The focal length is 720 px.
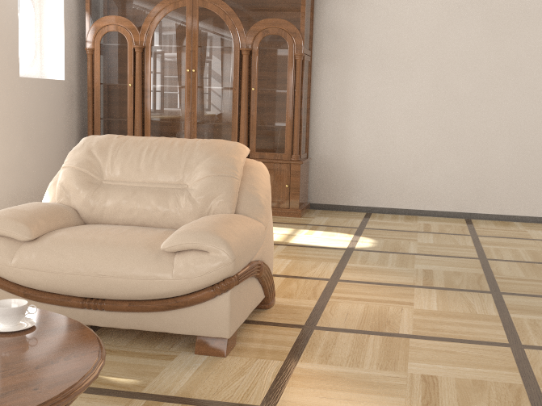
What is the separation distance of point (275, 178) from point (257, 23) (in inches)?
58.9

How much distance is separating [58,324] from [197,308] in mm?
936

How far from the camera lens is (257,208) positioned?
369 cm

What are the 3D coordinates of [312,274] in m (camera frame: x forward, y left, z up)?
(4.69, -0.27, -0.47)

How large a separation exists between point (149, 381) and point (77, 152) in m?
1.50

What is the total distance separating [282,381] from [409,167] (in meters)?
4.76

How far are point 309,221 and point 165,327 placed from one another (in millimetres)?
3691

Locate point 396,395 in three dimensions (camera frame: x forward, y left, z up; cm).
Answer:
(276, -48, -75)

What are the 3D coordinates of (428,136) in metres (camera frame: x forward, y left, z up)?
(7.22, -1.60, 0.68)

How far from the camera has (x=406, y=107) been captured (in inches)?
285

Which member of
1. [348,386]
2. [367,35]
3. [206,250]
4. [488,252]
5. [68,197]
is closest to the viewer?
[348,386]

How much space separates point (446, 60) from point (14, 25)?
4037 mm

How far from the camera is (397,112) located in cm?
726

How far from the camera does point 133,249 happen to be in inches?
125

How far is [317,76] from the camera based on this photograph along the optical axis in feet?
24.2

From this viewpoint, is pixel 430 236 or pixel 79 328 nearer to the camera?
pixel 79 328

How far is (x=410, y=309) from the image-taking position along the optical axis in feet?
12.9

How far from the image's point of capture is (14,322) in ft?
7.27

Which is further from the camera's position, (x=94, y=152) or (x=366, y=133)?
(x=366, y=133)

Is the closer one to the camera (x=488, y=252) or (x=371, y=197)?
(x=488, y=252)

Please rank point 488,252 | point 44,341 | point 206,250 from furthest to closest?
point 488,252 → point 206,250 → point 44,341

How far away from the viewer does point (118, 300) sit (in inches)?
126

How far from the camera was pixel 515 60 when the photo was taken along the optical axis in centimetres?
695
